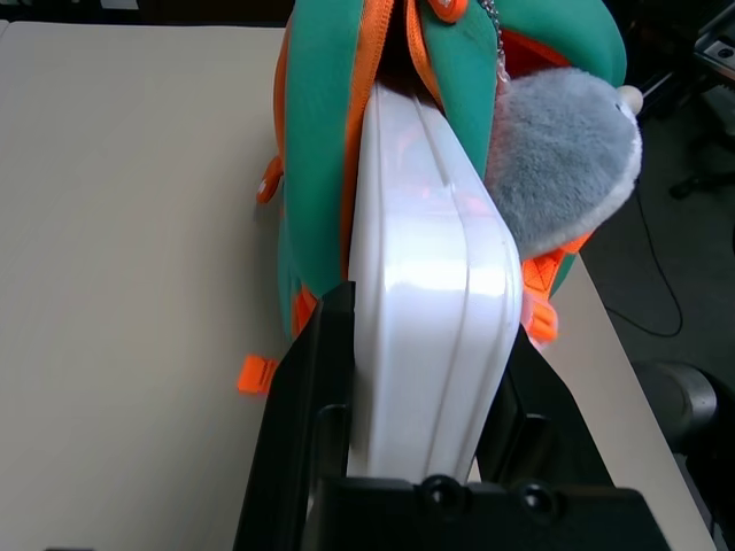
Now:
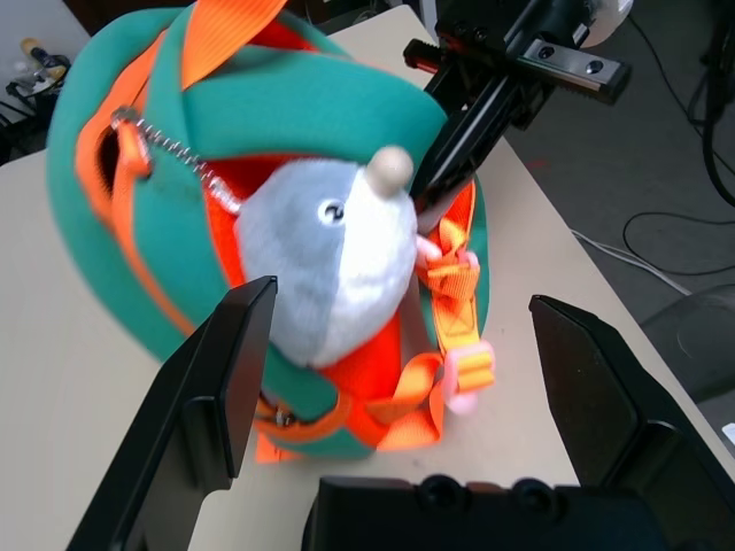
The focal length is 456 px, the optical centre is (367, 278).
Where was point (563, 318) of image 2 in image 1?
on the gripper
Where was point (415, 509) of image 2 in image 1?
on the gripper
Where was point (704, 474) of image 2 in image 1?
on the gripper
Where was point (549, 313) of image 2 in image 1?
on the gripper
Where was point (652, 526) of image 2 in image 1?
on the gripper
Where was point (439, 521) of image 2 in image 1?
on the gripper
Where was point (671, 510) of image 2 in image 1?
on the gripper
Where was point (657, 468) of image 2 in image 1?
on the gripper
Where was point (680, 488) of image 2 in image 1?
on the gripper
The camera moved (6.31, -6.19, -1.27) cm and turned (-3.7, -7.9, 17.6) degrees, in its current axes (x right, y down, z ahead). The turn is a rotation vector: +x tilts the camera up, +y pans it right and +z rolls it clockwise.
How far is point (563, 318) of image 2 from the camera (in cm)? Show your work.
Match in image 1: it moves with the camera, so can't triangulate
Depth by eye: about 10.9 cm
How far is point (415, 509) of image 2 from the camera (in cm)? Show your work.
Match in image 1: it moves with the camera, so can't triangulate
Depth by eye: about 6.0 cm
